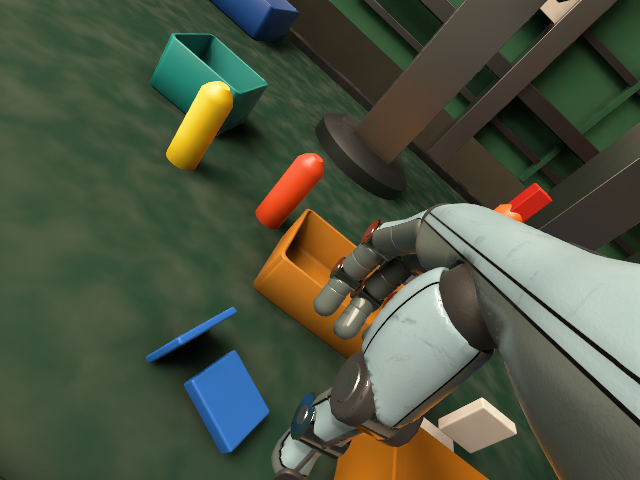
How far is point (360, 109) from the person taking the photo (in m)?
1.174

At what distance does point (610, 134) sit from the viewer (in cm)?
170.4

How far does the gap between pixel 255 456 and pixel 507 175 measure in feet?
13.658

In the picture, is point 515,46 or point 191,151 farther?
point 515,46

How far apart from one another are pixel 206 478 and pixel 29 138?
31.0 centimetres

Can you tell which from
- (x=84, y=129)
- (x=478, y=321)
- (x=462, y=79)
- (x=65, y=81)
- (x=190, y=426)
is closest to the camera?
(x=478, y=321)

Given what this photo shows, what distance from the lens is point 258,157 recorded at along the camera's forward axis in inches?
22.05

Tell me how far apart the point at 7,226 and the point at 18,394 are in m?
0.122

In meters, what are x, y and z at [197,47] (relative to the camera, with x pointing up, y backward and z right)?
(0.275, -0.538, -0.175)

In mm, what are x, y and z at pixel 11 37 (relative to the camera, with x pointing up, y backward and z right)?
(211, -393, -321)

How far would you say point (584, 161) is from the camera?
1667 mm

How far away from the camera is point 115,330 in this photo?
266 mm

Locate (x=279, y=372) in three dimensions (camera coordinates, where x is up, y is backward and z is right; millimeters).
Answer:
(-116, -331, -36)

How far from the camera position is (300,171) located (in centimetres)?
41.5

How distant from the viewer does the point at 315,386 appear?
346 millimetres

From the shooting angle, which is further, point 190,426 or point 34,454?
point 190,426

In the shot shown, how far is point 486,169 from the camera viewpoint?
3.872 metres

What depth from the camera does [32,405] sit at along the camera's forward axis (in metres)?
0.210

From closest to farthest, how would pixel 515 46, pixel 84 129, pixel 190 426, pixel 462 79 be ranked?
pixel 190 426, pixel 84 129, pixel 462 79, pixel 515 46

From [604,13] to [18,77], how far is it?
1.987 metres

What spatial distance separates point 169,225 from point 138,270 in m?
0.066

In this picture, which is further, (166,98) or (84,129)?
(166,98)

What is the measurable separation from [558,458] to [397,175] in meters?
0.752
